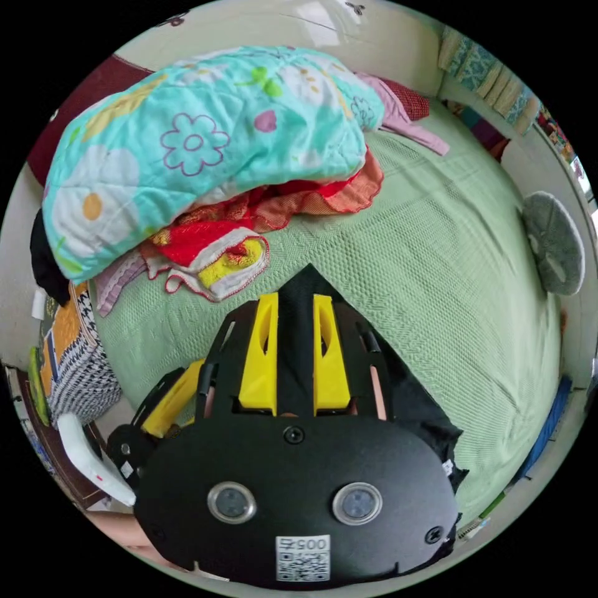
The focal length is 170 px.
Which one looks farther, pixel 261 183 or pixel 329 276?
pixel 329 276

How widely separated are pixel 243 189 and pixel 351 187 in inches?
8.22

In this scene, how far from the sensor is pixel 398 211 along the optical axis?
0.941ft

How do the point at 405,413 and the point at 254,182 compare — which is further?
the point at 405,413

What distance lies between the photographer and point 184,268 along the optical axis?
0.238 meters

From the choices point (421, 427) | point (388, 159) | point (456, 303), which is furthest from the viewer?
point (388, 159)

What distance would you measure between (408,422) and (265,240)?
14.50 inches

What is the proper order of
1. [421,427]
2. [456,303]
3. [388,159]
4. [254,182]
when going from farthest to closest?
[388,159], [456,303], [421,427], [254,182]

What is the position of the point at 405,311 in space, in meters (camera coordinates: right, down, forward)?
(0.169, 0.015, 0.252)

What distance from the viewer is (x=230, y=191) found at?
18.2cm

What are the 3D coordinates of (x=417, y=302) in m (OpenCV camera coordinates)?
(0.197, 0.001, 0.255)

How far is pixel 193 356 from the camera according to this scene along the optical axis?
242 millimetres

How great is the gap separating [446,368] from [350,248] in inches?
10.81

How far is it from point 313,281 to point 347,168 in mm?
168

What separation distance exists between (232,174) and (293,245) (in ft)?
0.466

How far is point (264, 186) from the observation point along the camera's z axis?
0.803ft

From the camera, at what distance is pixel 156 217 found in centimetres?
15.1

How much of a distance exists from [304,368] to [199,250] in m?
0.227

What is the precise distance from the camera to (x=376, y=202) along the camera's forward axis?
0.951ft

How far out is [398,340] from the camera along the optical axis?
24.3cm

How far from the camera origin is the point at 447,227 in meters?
0.282

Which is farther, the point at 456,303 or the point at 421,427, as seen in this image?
the point at 456,303

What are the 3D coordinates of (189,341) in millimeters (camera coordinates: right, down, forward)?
(-181, 63, 246)
